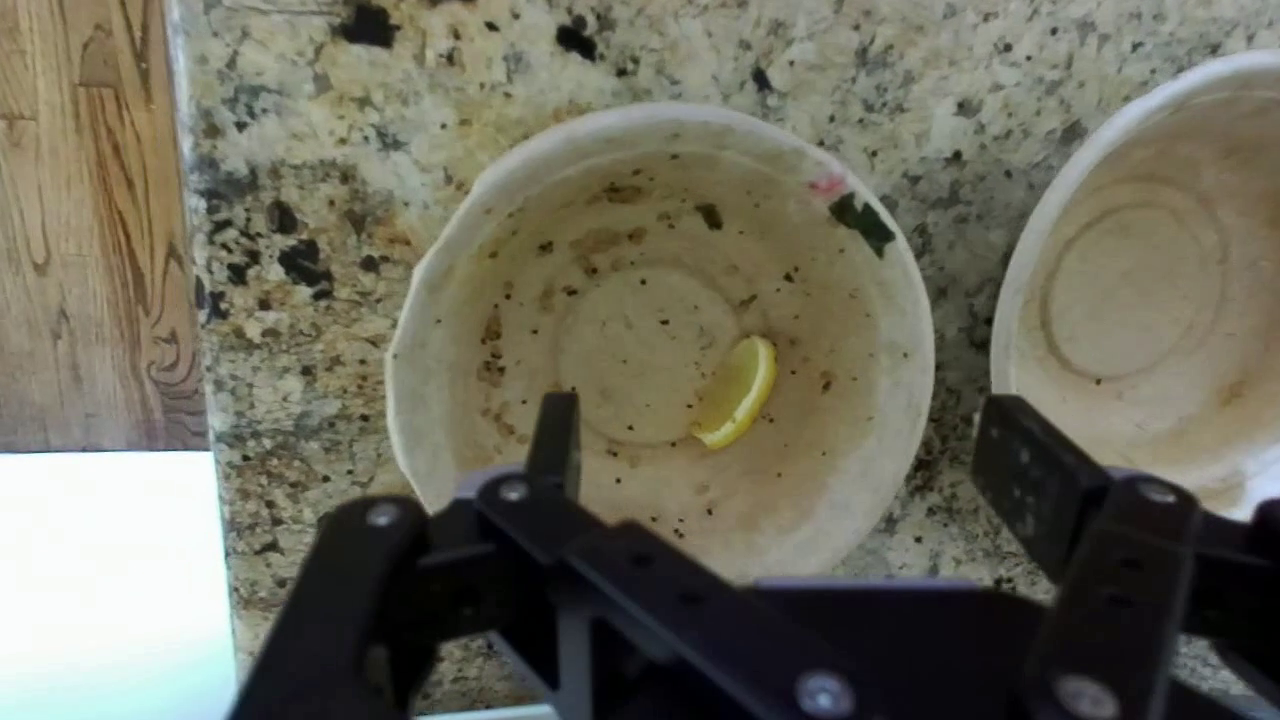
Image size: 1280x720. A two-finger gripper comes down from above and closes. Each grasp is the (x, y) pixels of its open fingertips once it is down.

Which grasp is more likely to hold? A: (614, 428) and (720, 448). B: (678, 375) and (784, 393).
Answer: B

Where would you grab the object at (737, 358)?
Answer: [[691, 373], [769, 405]]

